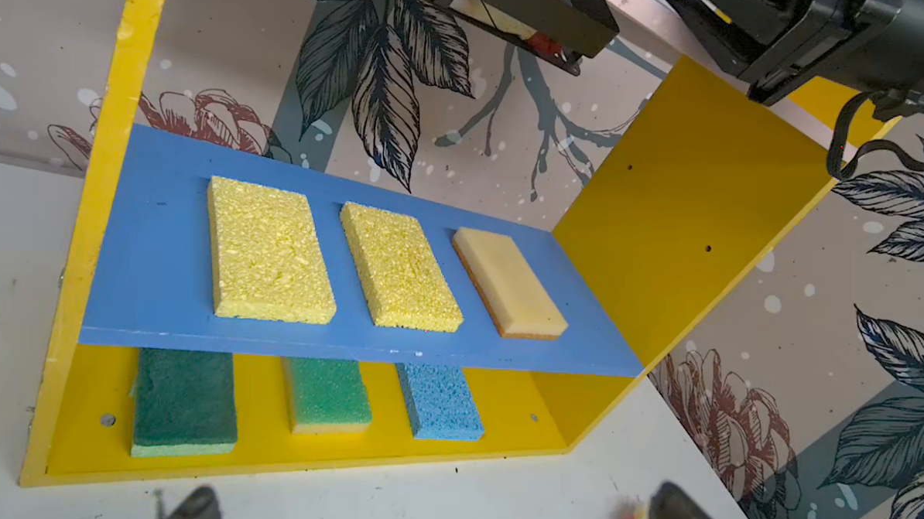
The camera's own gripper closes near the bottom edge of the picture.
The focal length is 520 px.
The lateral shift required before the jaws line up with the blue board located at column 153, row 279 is 16.9 cm to the left.
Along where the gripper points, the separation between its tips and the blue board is 20.3 cm.
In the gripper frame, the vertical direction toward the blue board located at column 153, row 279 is down.
